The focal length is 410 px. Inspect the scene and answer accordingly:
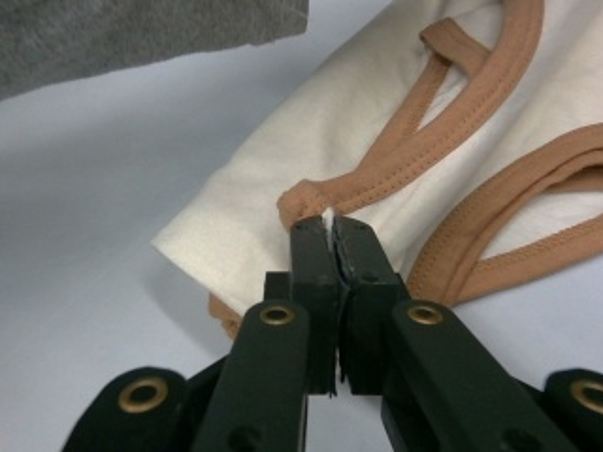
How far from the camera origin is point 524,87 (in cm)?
16.3

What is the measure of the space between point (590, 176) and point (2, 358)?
0.219 m

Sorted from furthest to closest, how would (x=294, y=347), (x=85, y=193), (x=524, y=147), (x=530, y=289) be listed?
1. (x=85, y=193)
2. (x=524, y=147)
3. (x=530, y=289)
4. (x=294, y=347)

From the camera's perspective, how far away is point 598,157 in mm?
137

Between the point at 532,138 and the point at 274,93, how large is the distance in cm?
11.1

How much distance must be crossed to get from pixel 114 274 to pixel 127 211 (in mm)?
29

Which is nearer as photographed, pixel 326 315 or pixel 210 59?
pixel 326 315

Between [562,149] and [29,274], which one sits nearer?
[562,149]

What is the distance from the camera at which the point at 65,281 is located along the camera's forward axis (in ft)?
0.521

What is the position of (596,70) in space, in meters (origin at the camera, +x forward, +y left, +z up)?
(0.165, -0.118, 0.062)

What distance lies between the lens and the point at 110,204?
17.5 cm

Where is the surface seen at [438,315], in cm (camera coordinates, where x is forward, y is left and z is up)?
(7.2, -2.4, -1.6)

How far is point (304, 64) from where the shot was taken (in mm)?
200

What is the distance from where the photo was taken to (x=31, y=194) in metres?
0.186

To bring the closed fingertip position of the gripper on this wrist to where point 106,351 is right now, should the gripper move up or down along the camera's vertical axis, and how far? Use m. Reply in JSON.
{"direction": "down", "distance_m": 0.036}

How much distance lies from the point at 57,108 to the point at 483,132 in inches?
8.22

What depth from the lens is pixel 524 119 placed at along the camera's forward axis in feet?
0.508

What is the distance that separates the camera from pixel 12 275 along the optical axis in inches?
6.47

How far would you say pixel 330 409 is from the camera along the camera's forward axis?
4.81 inches

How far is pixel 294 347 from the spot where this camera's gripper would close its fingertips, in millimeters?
51

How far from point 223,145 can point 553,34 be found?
0.149m

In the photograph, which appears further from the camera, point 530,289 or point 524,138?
point 524,138

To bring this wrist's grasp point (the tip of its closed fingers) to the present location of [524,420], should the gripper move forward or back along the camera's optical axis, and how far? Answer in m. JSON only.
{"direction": "back", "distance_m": 0.063}

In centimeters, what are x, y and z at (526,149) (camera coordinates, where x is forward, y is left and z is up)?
(14.8, -8.1, 2.7)

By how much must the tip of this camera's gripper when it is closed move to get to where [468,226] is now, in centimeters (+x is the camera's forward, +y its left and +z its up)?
(1.8, -4.6, 0.8)

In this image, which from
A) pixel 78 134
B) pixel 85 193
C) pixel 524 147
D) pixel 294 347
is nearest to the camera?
pixel 294 347

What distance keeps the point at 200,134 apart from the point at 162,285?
74mm
